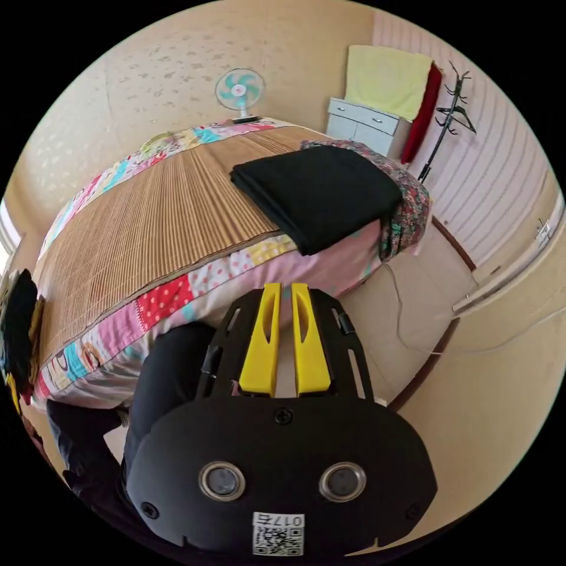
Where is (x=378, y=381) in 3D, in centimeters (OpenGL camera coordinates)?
(45.6, -44.7, -63.1)

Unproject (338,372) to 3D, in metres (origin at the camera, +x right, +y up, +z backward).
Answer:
(0.023, -0.036, -0.062)

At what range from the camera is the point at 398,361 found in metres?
0.667

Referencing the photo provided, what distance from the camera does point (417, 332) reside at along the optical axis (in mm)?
725

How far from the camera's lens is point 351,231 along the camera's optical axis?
0.819ft

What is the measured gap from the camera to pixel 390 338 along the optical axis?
0.722 meters

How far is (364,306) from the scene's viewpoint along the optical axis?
2.607ft

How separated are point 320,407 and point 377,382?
835 mm

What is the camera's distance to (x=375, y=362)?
26.50 inches

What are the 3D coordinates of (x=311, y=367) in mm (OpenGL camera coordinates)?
(12, -34, -64)

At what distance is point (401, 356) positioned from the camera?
677 millimetres

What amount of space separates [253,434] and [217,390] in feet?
0.081

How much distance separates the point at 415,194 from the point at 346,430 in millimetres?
517

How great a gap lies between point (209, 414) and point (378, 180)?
0.437m

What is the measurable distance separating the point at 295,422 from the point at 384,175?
1.487ft

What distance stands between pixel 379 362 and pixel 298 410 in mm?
846

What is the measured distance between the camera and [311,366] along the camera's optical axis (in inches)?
2.56

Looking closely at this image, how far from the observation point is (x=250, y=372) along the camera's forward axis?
0.062m
